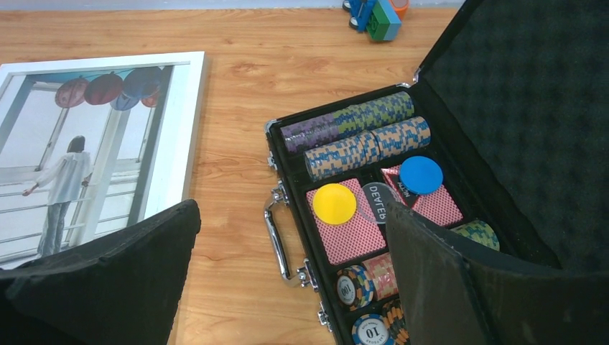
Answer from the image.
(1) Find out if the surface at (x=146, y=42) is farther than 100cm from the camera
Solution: No.
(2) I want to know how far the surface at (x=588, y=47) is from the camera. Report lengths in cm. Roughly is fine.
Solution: About 25cm.
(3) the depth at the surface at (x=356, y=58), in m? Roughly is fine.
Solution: About 0.49m.
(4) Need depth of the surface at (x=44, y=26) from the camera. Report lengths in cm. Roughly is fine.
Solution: About 57cm.
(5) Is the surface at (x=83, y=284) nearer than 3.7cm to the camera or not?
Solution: No.
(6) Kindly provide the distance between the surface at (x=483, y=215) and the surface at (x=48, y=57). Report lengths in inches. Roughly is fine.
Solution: About 28in.
